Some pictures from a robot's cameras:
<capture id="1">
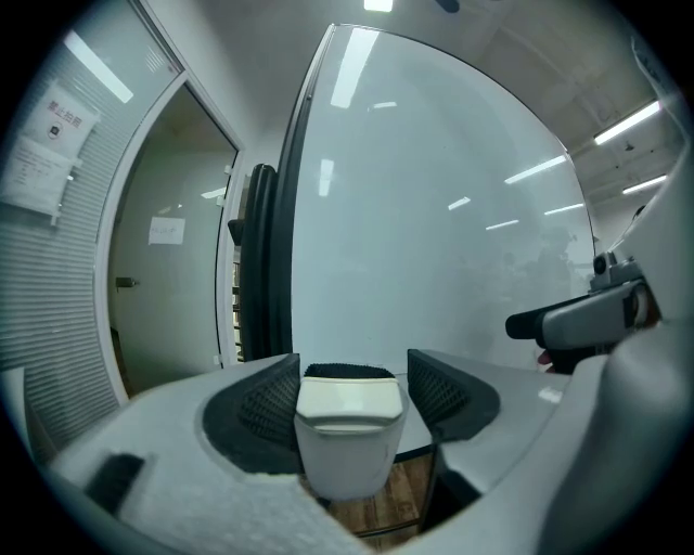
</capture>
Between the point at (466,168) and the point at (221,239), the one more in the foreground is the point at (466,168).
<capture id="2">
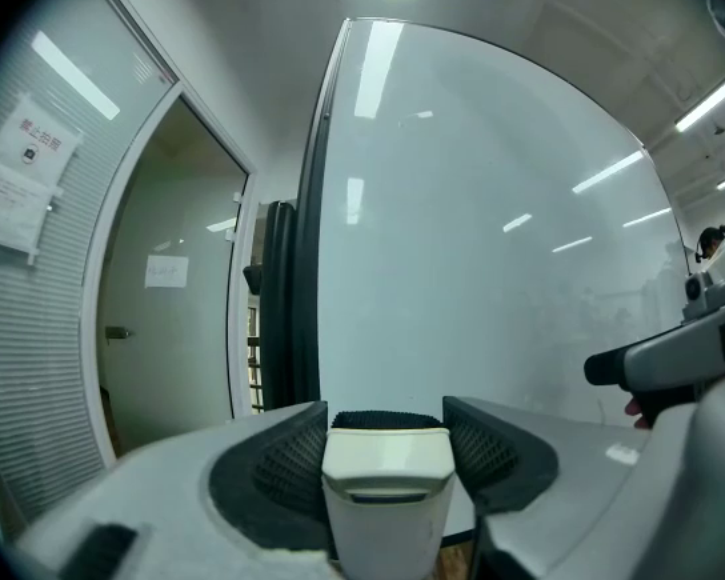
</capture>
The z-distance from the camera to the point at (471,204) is 16.0 centimeters.
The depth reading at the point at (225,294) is 131.8 centimeters.
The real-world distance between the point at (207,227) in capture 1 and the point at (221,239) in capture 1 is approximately 15.5 centimeters.
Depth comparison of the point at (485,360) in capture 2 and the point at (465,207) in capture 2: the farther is the point at (465,207) in capture 2.
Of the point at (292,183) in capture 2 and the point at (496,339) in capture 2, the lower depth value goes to the point at (496,339) in capture 2.
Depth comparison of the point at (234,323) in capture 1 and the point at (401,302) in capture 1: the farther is the point at (234,323) in capture 1.
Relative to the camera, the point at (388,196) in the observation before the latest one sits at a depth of 14.2 centimeters.
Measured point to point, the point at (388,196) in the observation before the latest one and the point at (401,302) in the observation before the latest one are 10.0 centimeters apart.
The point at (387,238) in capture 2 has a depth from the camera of 15.3 centimeters.
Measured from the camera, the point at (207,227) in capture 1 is 104.6 centimeters away.
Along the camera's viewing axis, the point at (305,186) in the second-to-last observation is 13.2 centimeters out.
